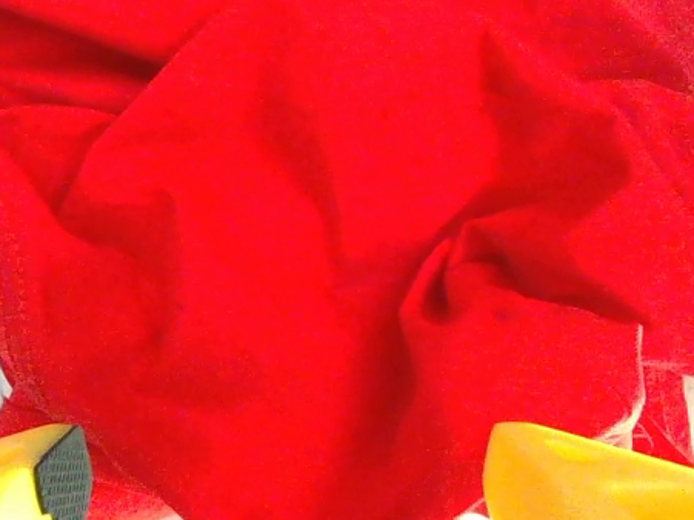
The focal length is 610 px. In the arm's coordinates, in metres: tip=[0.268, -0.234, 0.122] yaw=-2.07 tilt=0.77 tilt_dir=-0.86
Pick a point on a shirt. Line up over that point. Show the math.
Shirt: pixel (306, 248)
Where the gripper would land: (213, 433)
Offset right in the picture ~ 0.025 m
Offset up in the picture ~ 0.047 m
Picture right, in the arm's axes = (cos(yaw), sin(yaw)) = (cos(-2.07), sin(-2.07)) = (-0.479, -0.878)
Picture up, in the arm's axes = (-sin(yaw), cos(yaw)) = (0.878, -0.479)
Move = offset right * picture right + offset up * picture up = 0.025 * (-0.479, -0.878) + 0.047 * (0.878, -0.479) = (0.029, -0.044) m
New position = tip + move = (0.268, -0.234) + (0.029, -0.044) = (0.297, -0.278) m
Length of the move = sqrt(0.029**2 + (-0.044)**2) = 0.053 m
Lined up before the move (within 0.02 m)? 0.053 >= 0.02, so no
